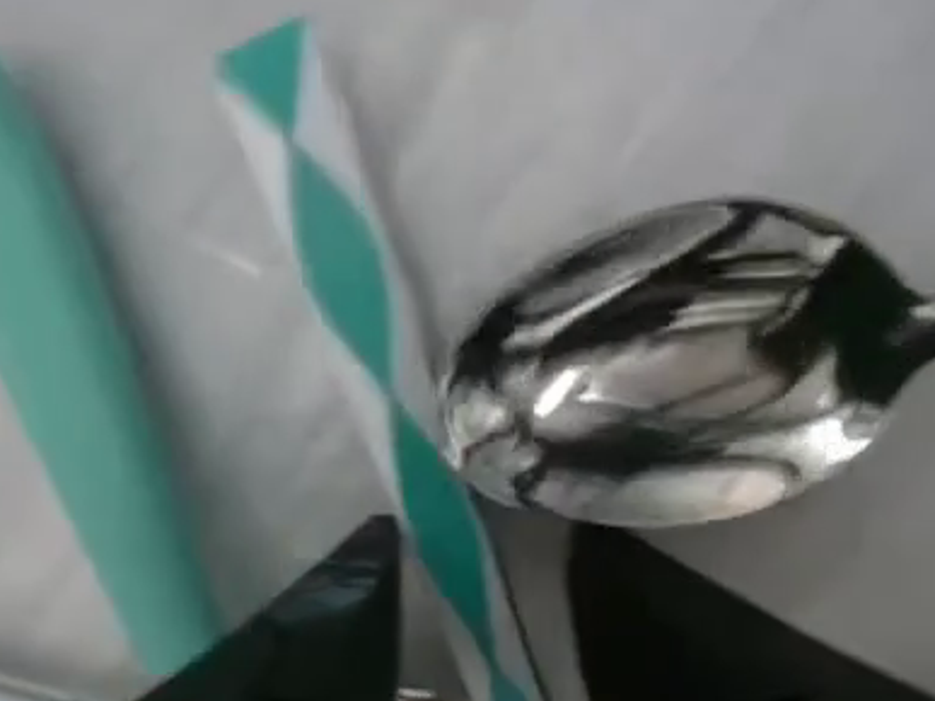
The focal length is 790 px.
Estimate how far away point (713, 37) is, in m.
0.084
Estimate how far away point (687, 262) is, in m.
0.082
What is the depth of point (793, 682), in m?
0.061
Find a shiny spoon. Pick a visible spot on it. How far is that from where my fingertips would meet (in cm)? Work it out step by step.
Where the fingertips would meet: at (477, 557), depth ≈ 11.0 cm
Shiny spoon: at (675, 378), depth ≈ 8.3 cm
Ahead = object depth - fingertip depth = 8.3 - 11.0 = -2.7 cm
Right of the fingertips ≈ 1.9 cm
Down from the fingertips ≈ -2.4 cm
Total distance = sqrt(ahead^2 + right^2 + down^2) = sqrt((-2.7)^2 + 1.9^2 + (-2.4)^2) = 4.1 cm
